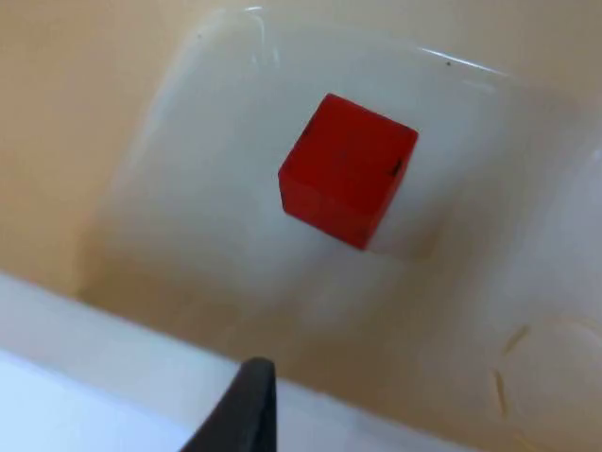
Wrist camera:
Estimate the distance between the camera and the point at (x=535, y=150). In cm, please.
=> The point at (x=535, y=150) is at a depth of 32.0 cm.
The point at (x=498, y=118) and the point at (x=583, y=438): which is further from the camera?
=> Seen from the camera, of the point at (x=498, y=118) and the point at (x=583, y=438) the further one is the point at (x=498, y=118).
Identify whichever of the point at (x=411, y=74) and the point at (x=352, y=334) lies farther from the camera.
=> For the point at (x=411, y=74) versus the point at (x=352, y=334), the deeper object is the point at (x=411, y=74).
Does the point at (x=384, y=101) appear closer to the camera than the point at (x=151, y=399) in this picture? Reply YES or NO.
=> NO
